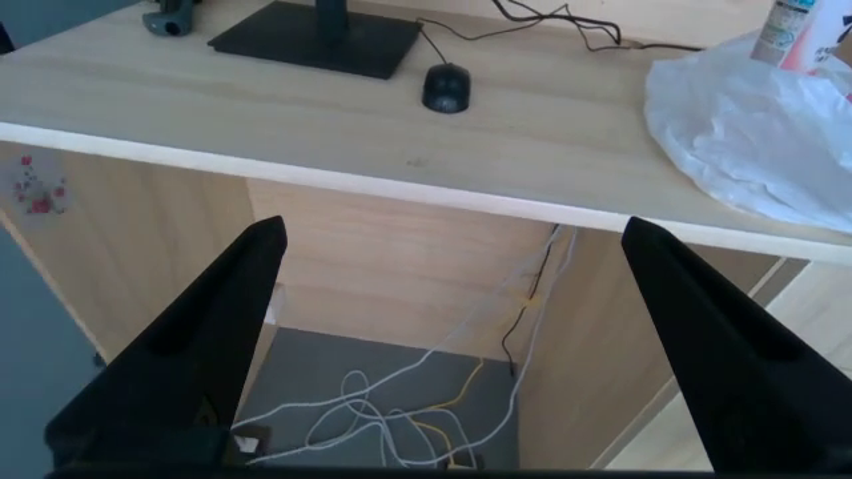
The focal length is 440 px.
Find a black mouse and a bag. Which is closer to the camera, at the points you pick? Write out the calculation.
Black mouse: pixel (447, 77), depth ≈ 44.5 cm
Bag: pixel (750, 120), depth ≈ 35.8 cm
Compare the depths: 35.8 < 44.5
Closer to the camera: bag
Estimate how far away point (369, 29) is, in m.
0.56
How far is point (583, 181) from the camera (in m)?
0.38
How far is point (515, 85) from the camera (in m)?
0.51
